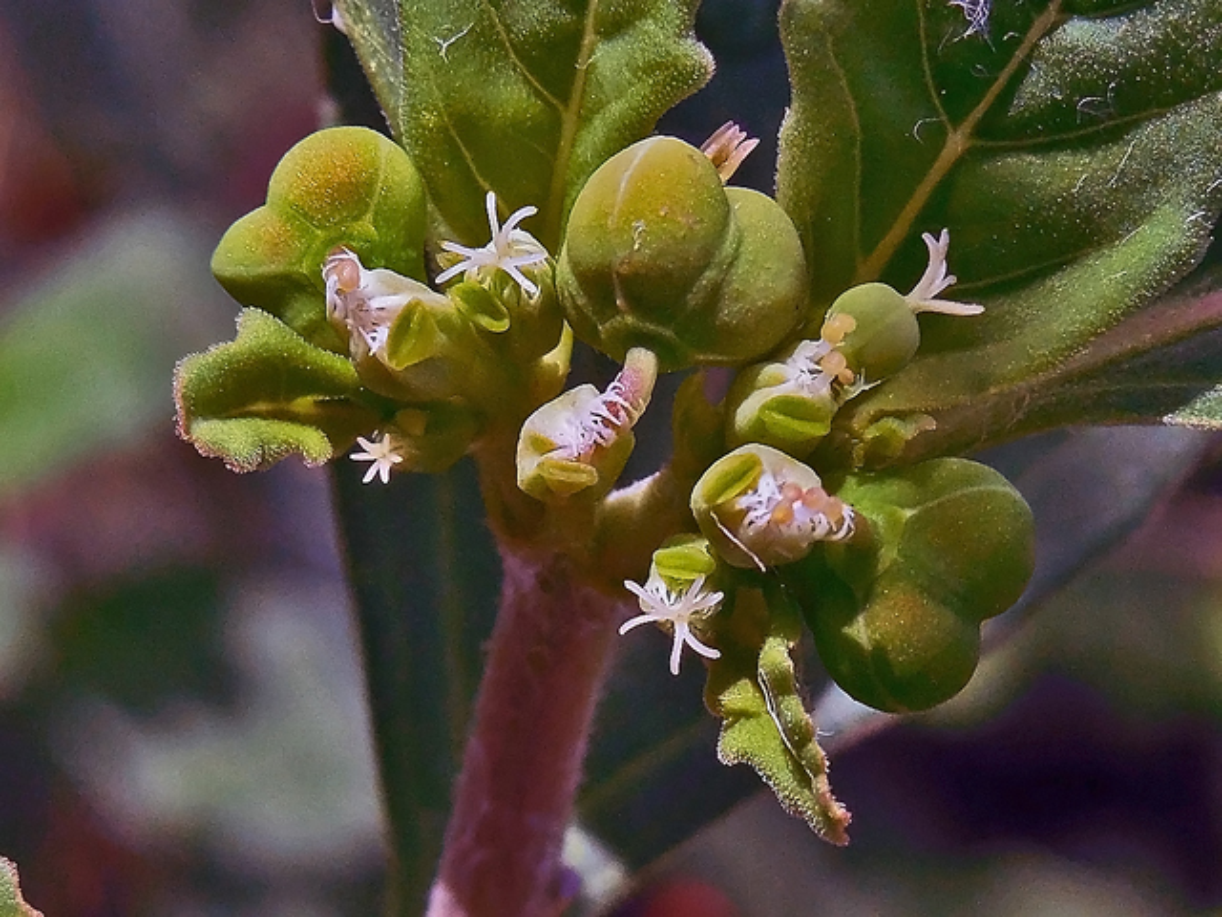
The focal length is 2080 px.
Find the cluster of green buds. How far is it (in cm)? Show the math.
Pixel: (573, 446)
Opposite edges: (247, 216), (1009, 606)
Apparent span = √((1009 - 247)² + (606 - 216)²) = 856 px
True span ≈ 1.5 cm
Depth = focal length · true span / apparent span = 2080 · 1.5 / 856 = 3.6 cm
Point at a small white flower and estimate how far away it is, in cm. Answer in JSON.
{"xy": [793, 512], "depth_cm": 3.4}
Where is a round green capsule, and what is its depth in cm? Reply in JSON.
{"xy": [919, 581], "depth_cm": 3.5}
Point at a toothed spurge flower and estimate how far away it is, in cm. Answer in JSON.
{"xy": [369, 300], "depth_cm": 3.6}
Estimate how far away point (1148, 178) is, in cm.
3.7
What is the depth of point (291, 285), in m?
0.04
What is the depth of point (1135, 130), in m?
0.04
